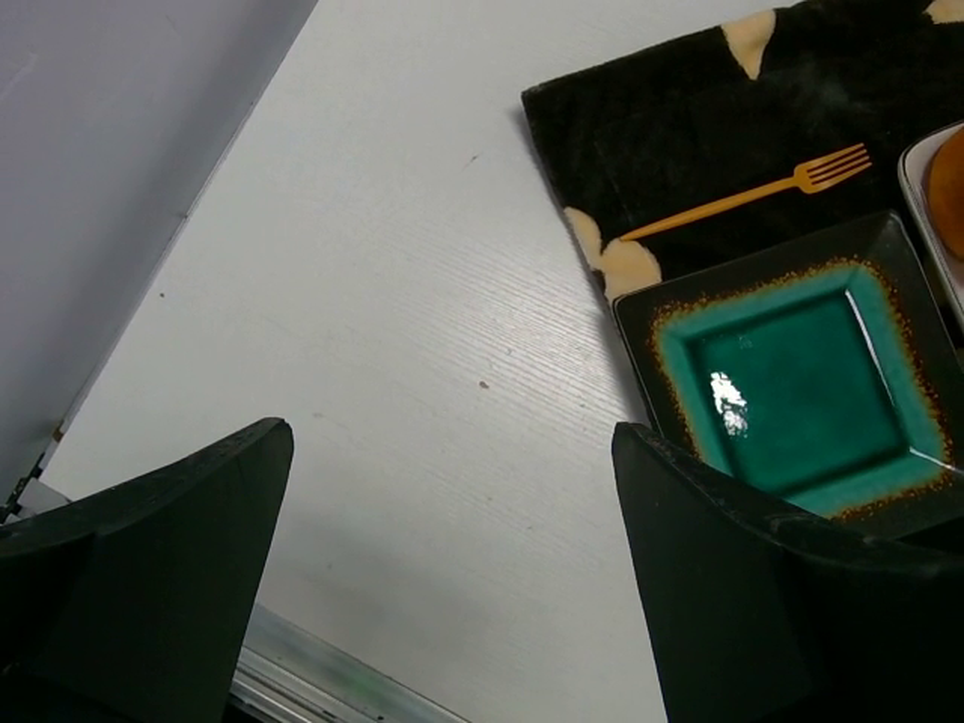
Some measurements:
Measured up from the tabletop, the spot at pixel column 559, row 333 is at 0 mm.
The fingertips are 273 mm off the tabletop.
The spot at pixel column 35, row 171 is 106 mm above the tabletop.
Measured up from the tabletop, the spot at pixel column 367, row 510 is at 0 mm.
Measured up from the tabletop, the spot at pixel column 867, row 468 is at 16 mm.
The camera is 423 mm above the tabletop.
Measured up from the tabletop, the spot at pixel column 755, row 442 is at 15 mm.
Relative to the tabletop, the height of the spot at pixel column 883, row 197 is 18 mm.
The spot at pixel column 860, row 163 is 16 mm above the tabletop.
